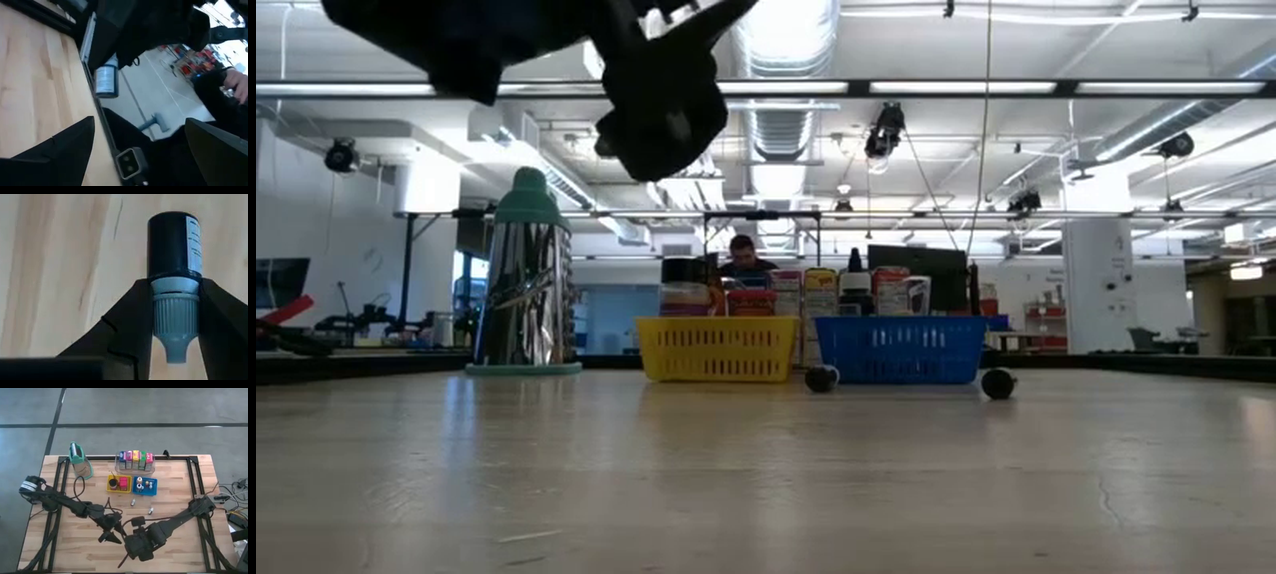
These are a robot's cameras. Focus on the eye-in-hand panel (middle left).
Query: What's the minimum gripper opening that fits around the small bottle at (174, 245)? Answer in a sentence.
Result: It measures about 0.014 meters.
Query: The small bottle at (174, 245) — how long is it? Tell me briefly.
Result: Approximately 0.047 meters.
